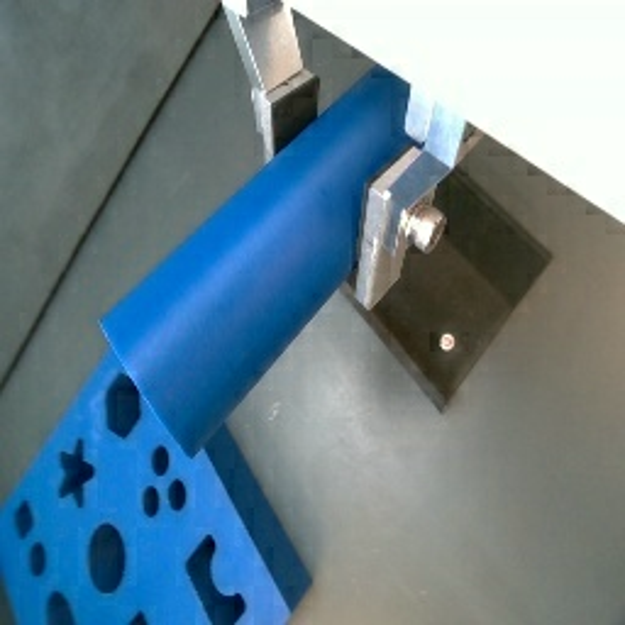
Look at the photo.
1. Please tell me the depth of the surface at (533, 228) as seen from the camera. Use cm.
28.5 cm
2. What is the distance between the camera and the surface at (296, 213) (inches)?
4.8 in
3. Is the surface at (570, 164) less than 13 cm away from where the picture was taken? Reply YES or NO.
YES
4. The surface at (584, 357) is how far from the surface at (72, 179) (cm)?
49.2 cm
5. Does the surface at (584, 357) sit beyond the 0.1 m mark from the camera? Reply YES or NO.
YES
